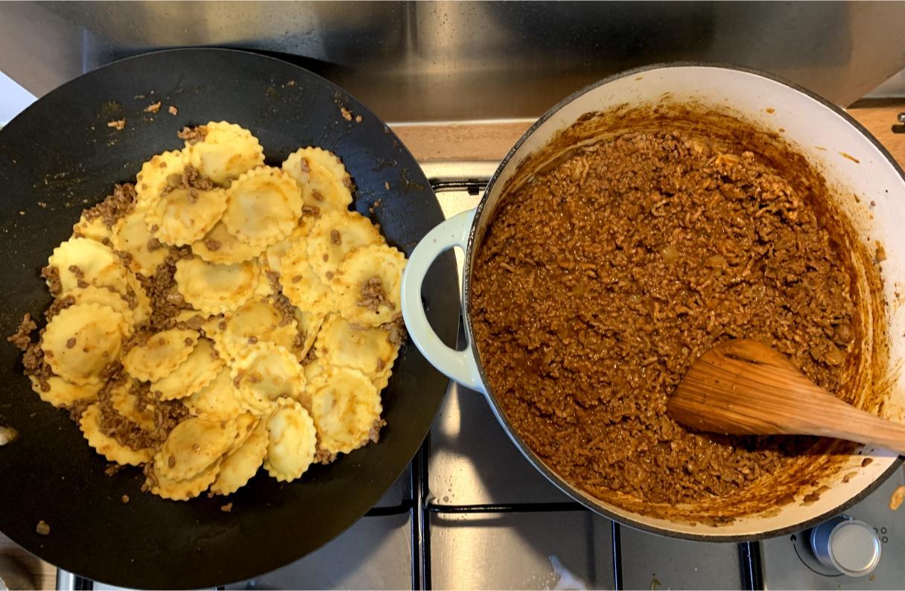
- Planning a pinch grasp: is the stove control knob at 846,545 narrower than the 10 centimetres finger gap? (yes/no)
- Yes
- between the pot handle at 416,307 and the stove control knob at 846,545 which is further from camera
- The stove control knob
